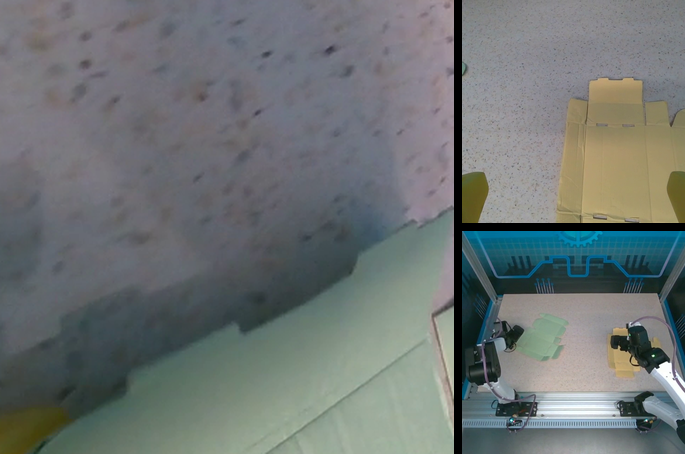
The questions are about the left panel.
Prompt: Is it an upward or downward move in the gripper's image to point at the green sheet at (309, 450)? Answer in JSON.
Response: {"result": "down"}

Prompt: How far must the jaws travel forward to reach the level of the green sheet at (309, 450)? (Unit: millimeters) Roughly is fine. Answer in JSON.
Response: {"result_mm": 22}

